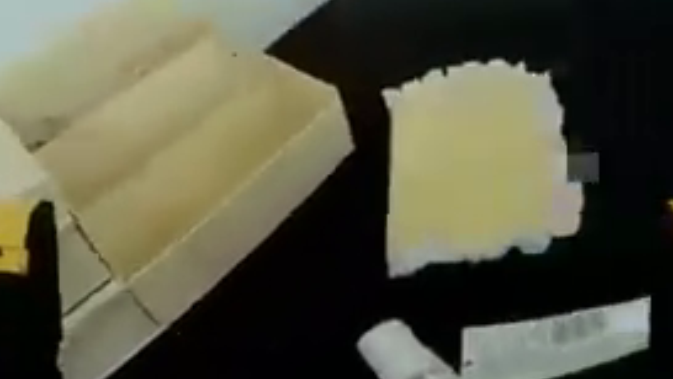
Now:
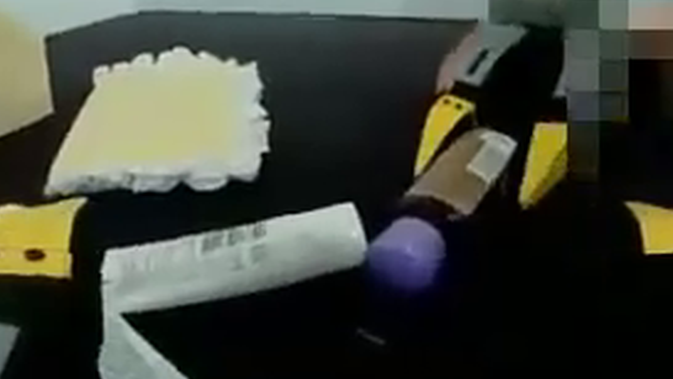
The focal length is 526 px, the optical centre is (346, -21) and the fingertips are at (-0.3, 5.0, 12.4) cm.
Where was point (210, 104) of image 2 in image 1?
[516, 137]
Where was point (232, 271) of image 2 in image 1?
[582, 358]
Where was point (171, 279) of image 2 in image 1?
[530, 366]
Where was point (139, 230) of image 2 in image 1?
[484, 304]
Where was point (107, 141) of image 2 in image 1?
[431, 208]
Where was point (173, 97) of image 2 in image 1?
[476, 128]
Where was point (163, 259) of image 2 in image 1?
[519, 346]
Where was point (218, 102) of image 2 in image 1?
[522, 132]
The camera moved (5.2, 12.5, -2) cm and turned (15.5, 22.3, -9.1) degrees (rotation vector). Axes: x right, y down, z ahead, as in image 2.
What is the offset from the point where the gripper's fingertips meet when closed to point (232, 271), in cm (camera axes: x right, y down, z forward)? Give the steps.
Match in image 1: (582, 358)
Lens distortion: too large to triangulate
Estimated depth ≈ 16.7 cm
Right of the camera ≈ -4.1 cm
Down from the camera ≈ 10.7 cm
Offset = (right, down, depth) − fingertips = (-4.1, 10.7, 16.7) − (-0.3, 5.0, 12.4) = (-3.8, 5.7, 4.3) cm
Between the fingers? no
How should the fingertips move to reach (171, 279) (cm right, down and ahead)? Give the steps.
Match in image 1: (530, 366)
Lens distortion: too large to triangulate
Estimated depth ≈ 16.7 cm
Right of the camera ≈ -6.6 cm
Down from the camera ≈ 11.3 cm
Offset = (right, down, depth) − fingertips = (-6.6, 11.3, 16.7) − (-0.3, 5.0, 12.4) = (-6.3, 6.3, 4.3) cm
Between the fingers? no
